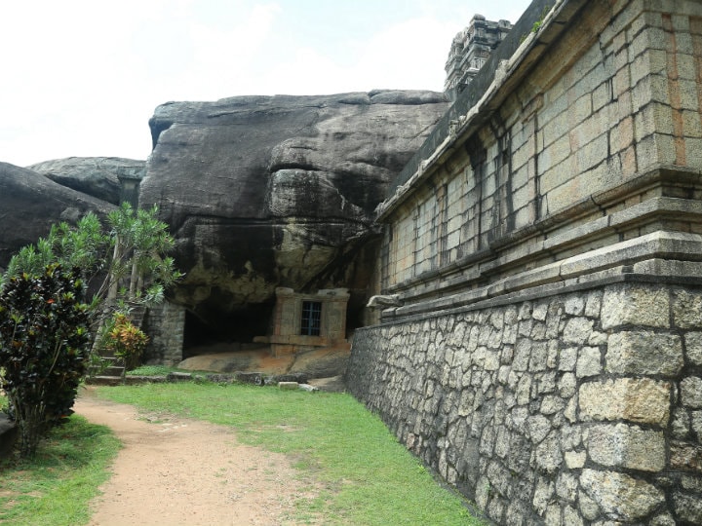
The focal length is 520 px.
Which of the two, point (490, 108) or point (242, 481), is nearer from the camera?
point (242, 481)

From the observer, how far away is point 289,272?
15.3 m

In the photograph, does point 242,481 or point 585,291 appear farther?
point 242,481

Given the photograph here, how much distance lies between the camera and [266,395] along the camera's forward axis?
428 inches

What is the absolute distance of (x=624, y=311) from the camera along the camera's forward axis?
3202 mm

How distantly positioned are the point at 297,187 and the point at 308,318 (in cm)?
423

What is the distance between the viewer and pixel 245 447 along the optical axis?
256 inches

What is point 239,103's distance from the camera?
673 inches

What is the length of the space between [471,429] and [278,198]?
1048 cm

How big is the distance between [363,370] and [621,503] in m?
8.02

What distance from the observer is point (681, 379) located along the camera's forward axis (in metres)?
3.06

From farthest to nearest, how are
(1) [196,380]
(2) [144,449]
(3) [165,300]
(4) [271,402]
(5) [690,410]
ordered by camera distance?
(3) [165,300] → (1) [196,380] → (4) [271,402] → (2) [144,449] → (5) [690,410]

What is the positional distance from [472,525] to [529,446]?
2.55ft

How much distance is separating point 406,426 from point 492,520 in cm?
269

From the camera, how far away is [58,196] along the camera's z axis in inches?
760

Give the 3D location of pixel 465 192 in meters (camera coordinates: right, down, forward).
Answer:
(1.73, -1.07, 7.90)

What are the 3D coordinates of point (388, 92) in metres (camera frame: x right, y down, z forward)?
(1.25, -5.70, 17.37)

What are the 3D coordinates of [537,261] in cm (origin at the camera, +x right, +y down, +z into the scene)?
(193, -2, 542)

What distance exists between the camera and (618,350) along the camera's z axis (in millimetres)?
3167

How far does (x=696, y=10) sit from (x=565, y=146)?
145 cm

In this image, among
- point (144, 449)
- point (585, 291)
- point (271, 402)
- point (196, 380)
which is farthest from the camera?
point (196, 380)

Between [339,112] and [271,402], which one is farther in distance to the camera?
[339,112]

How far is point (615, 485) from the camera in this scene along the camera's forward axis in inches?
113
